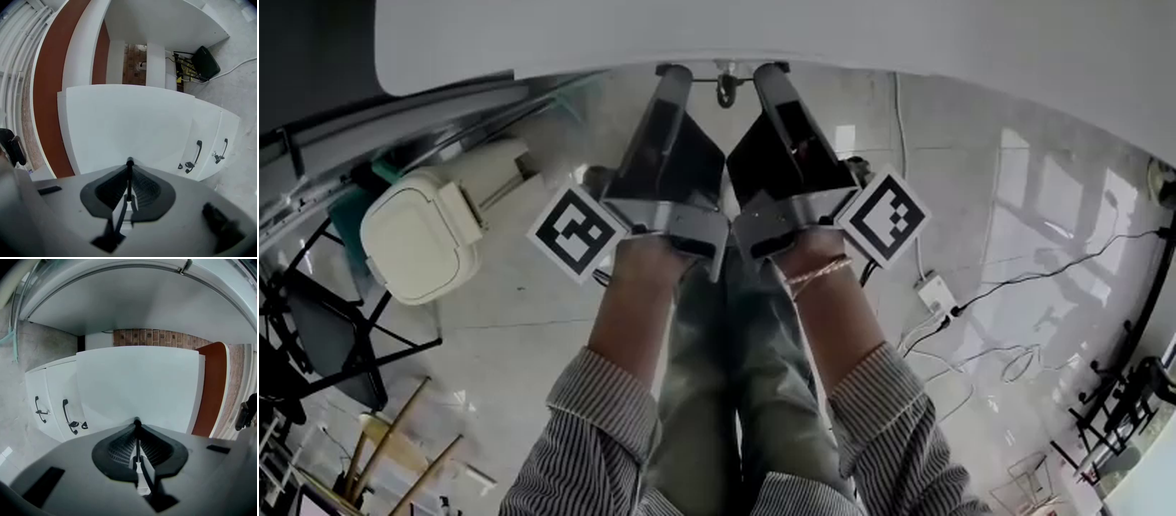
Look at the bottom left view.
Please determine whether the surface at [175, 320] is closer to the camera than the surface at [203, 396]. No.
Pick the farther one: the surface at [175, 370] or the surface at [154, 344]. The surface at [154, 344].
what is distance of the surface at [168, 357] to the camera Approx. 3.8 in.
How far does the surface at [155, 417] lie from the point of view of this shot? Approx. 4.4 in.
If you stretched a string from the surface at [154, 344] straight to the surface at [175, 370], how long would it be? Approx. 25.6 in.
